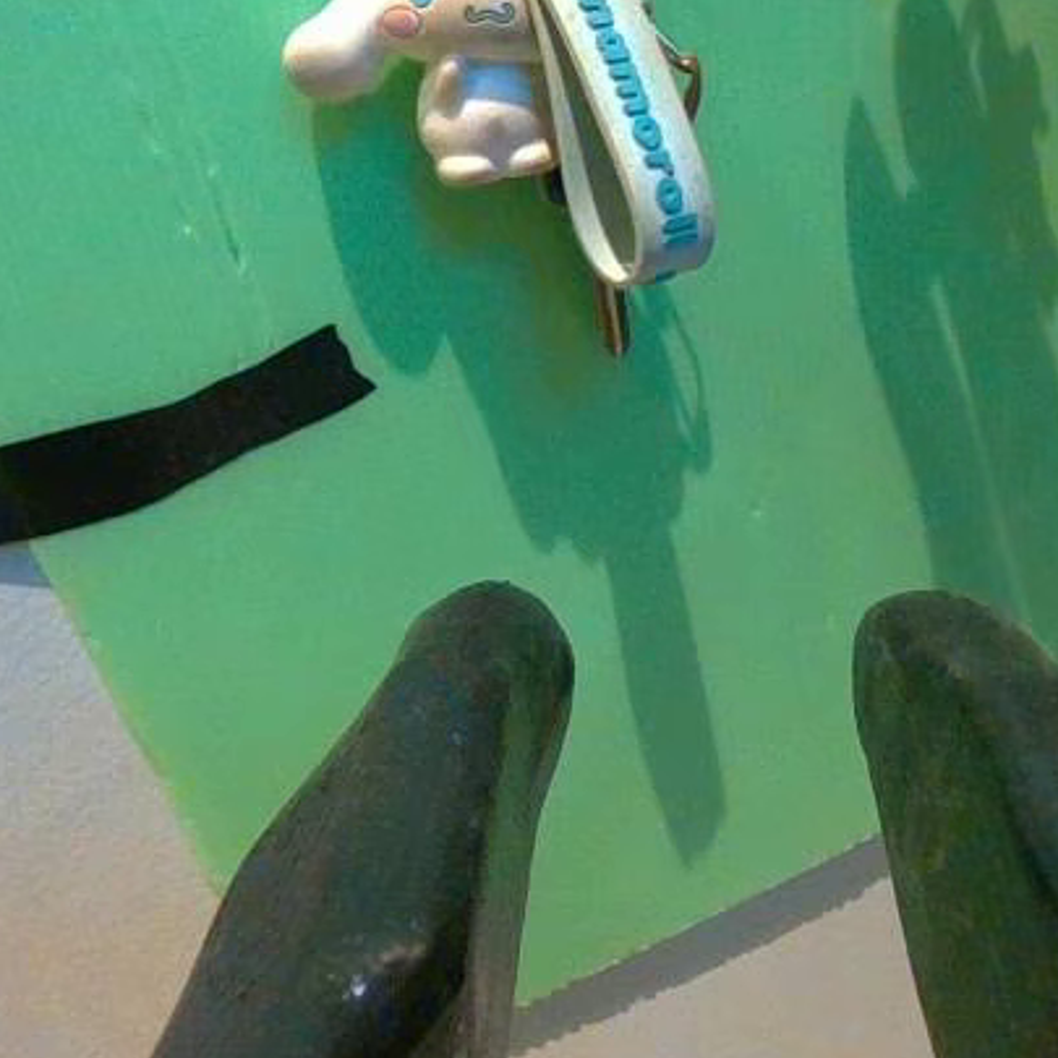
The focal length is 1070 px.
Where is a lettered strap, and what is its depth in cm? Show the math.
Position in the image: (615, 92)
Opposite edges: (555, 122), (680, 86)
Span in pixels = √((680 - 555)² + (122 - 86)²) = 130 px
Real span ≈ 1.9 cm
Distance = focal length · real span / span in pixels = 1070 · 1.9 / 130 = 15.6 cm
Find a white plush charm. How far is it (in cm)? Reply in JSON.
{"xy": [432, 43], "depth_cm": 15.3}
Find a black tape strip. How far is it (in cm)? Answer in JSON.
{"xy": [37, 468], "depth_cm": 18.1}
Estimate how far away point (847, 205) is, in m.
0.224
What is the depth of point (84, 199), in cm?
16.5
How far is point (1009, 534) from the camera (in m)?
0.285
